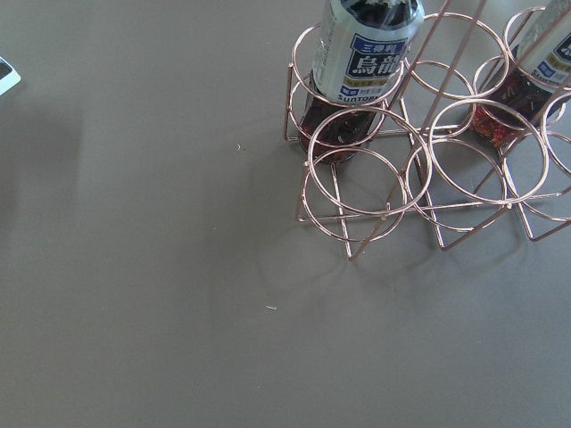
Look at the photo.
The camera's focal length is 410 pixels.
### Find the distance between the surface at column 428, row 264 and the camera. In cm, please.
That's 38.3 cm.

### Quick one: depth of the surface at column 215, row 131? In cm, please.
42.4 cm, roughly.

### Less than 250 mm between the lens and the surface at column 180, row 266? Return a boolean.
false

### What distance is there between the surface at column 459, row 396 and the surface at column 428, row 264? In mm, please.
Straight line: 113 mm.

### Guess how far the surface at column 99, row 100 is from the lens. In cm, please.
Its depth is about 43.0 cm.

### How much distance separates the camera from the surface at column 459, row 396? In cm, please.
Roughly 34.3 cm from the viewpoint.

